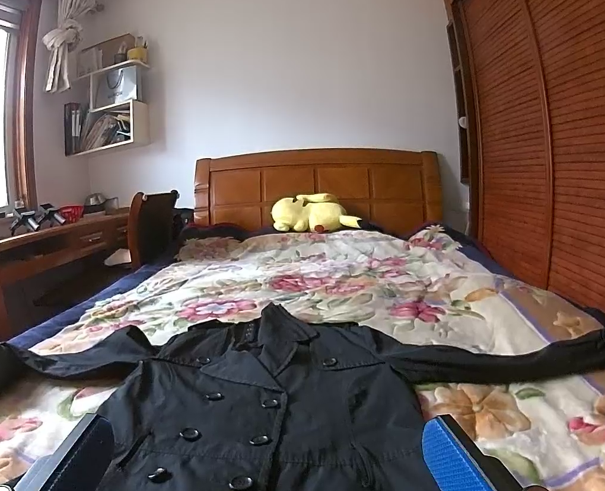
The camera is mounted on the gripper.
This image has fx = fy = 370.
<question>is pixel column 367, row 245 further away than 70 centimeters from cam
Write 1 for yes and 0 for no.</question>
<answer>1</answer>
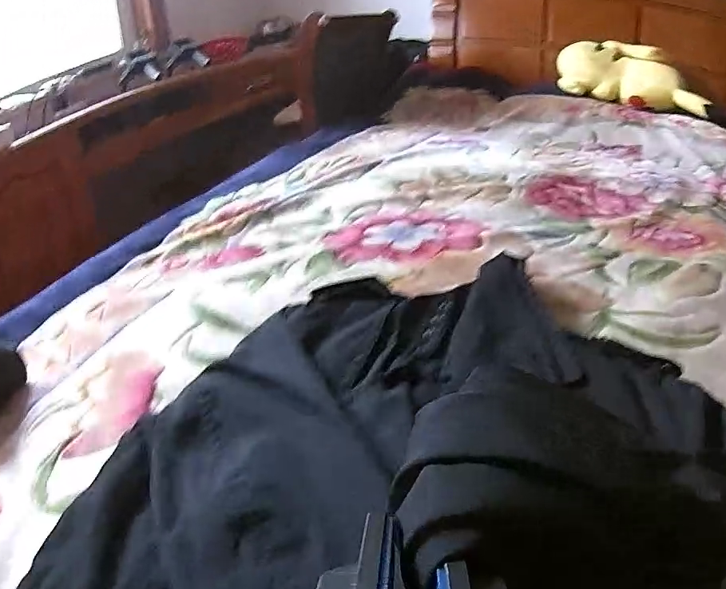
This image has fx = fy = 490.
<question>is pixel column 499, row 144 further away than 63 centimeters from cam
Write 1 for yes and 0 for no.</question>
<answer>1</answer>
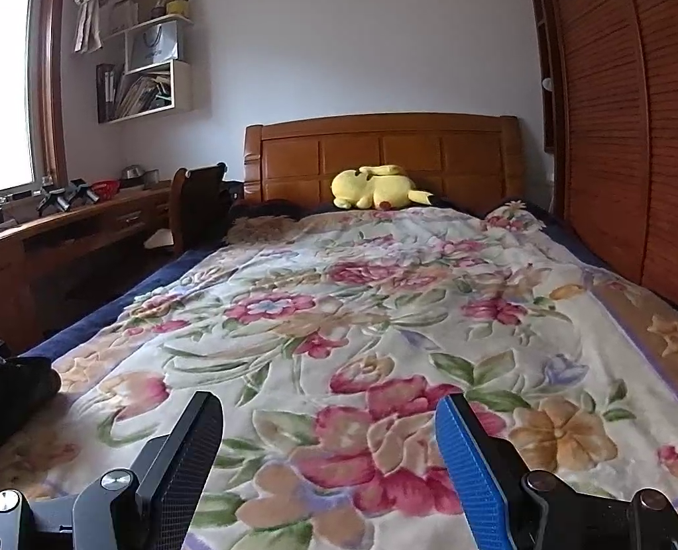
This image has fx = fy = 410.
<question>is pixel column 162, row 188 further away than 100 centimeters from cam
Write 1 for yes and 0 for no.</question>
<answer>1</answer>
